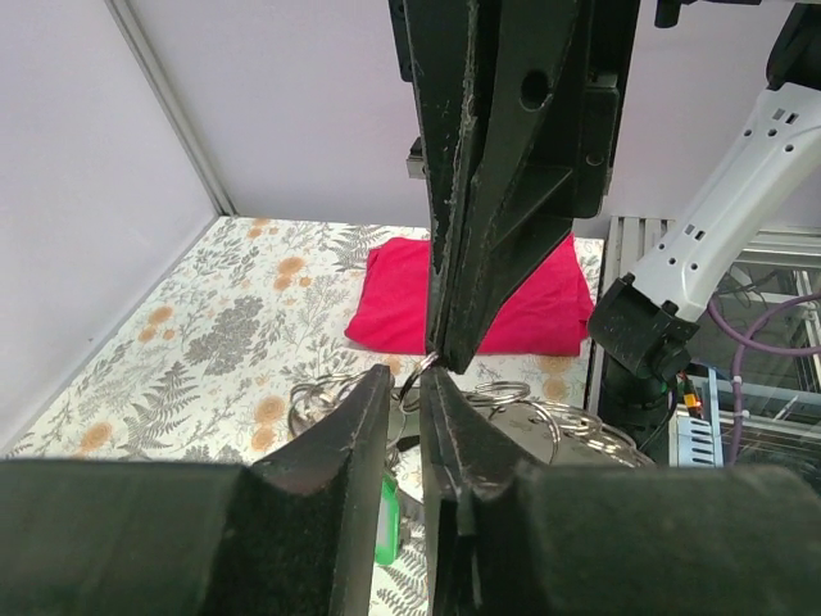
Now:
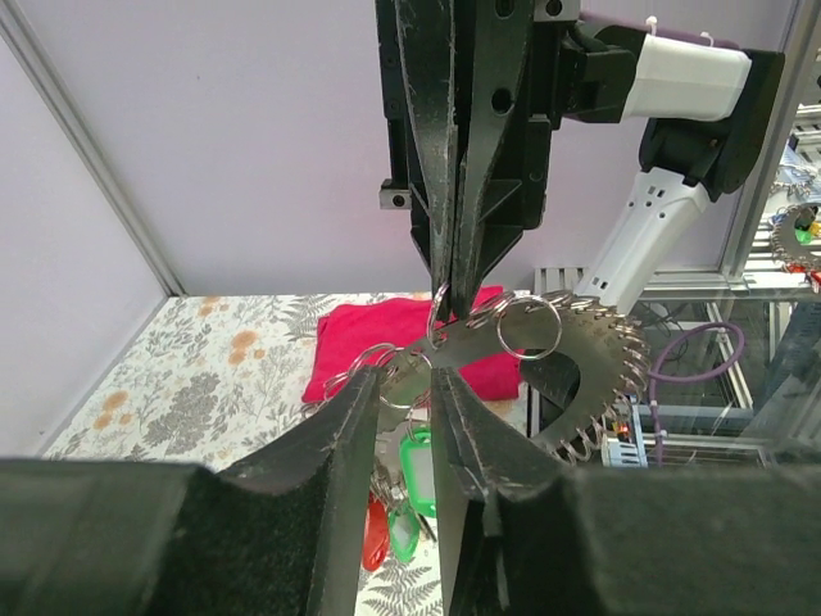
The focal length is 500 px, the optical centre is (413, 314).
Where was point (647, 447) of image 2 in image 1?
[723, 426]
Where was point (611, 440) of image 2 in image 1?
[681, 414]
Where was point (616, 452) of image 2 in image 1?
[685, 428]
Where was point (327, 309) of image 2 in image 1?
[379, 241]
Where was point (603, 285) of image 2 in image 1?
[699, 235]
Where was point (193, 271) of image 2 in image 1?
[244, 189]
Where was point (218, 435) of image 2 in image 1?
[257, 361]
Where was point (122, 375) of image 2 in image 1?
[168, 290]
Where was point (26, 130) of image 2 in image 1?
[79, 22]
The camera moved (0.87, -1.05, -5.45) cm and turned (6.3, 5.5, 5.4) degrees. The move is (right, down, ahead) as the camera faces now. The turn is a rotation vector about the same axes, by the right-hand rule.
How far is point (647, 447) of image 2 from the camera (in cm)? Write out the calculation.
In image 1: (723, 426)
Lens distortion: small
Without the rotation = (723, 426) rotated by (-6.3, -5.5, -5.4) degrees = (679, 450)
Shift in x = 679 - 647 = 32 px
Pixels from centre = 679 - 413 = 266 px
Depth = (focal length * move right - pixels from centre * move ahead) / shift = (500 * 0.87 - 266 * (-5.45)) / 32 = (435 - (-1449.7)) / 32 = 1884.7 / 32 = 58.9 cm
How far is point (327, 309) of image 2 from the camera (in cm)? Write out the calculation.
In image 1: (379, 241)
Lens distortion: small
Without the rotation = (379, 241) rotated by (-6.3, -5.5, -5.4) degrees = (327, 302)
Shift in y = 302 - 309 = -7 px, too small to triangulate
Estimated depth ~ 87.6 cm
